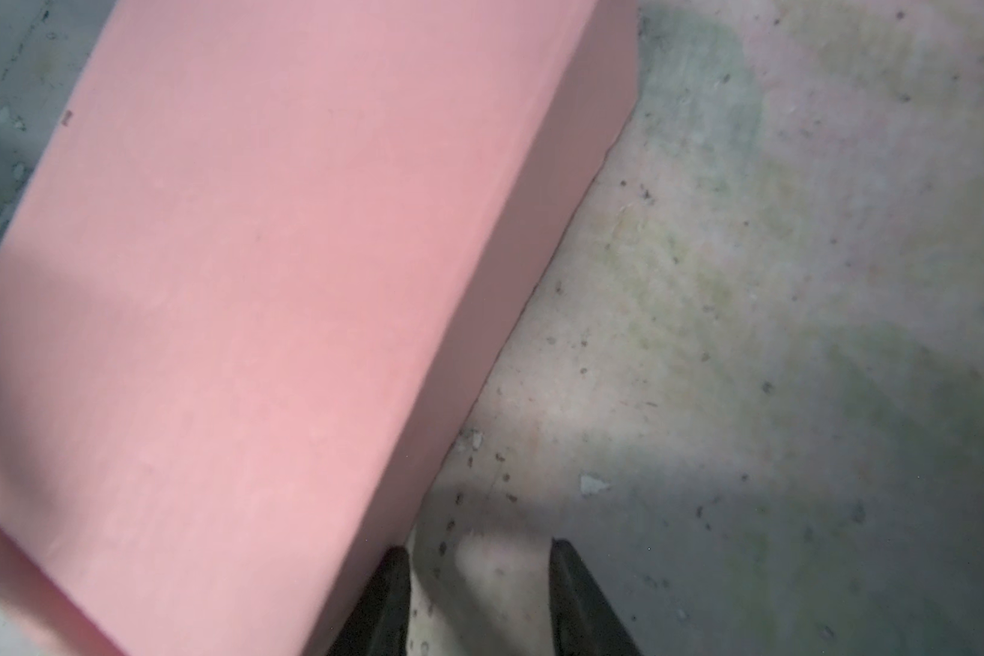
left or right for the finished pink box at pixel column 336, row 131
Left
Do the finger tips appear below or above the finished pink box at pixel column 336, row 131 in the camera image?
Below
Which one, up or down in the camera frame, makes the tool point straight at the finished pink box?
Up
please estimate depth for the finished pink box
0.081 m
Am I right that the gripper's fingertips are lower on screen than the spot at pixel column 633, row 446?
Yes
